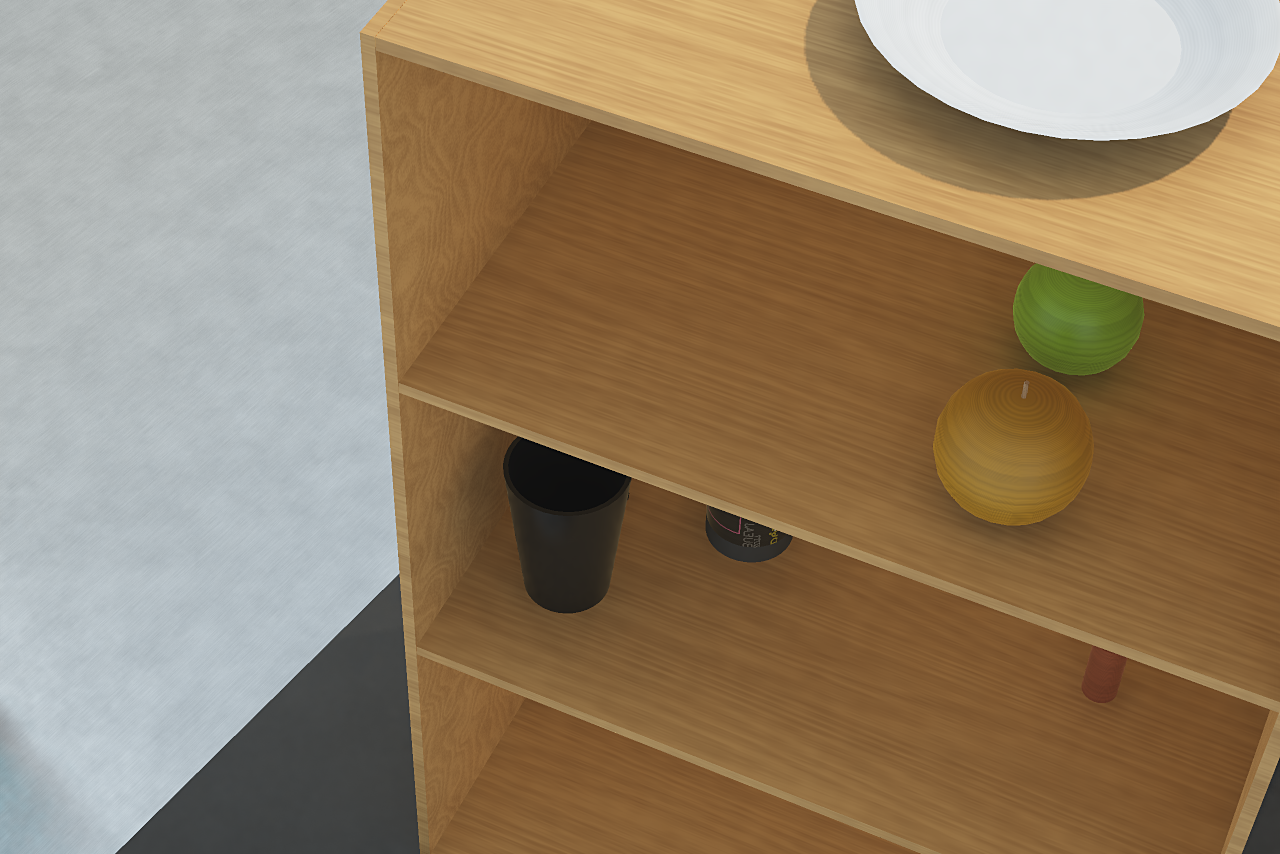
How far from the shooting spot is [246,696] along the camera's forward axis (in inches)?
106.39

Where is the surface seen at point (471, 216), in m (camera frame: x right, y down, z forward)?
(-0.091, -0.114, 1.288)

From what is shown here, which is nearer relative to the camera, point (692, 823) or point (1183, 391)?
point (1183, 391)

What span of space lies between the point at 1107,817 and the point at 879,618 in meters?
0.187

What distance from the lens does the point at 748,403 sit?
1266 millimetres

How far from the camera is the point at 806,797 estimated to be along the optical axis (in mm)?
1374

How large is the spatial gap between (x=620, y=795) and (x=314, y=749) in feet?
0.717

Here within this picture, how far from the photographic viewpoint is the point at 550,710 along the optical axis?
1.692 m

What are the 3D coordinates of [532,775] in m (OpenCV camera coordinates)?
(-0.075, 0.242, 1.655)

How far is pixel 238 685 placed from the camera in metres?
2.712

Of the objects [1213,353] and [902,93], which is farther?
[1213,353]

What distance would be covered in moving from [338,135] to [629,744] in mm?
1845

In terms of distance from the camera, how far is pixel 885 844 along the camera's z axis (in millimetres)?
1625

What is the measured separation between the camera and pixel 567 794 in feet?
5.398

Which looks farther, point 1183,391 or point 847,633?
point 847,633

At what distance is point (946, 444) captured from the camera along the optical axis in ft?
3.883

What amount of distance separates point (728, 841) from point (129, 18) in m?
2.246
